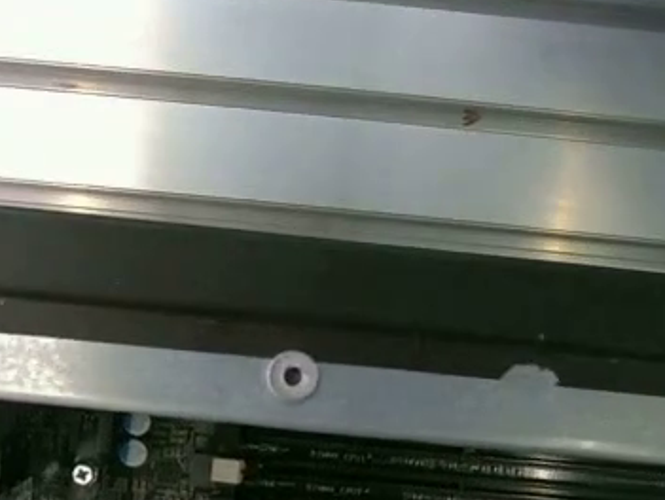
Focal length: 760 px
Input: Next: the point at (485,264) or the point at (264,29), which is closer to the camera?
Output: the point at (485,264)
Input: Next: the point at (167,114) or the point at (139,330), which is closer to the camera?
Output: the point at (139,330)
Input: Next: the point at (648,292) or the point at (544,6), which is closer to the camera?
Output: the point at (648,292)
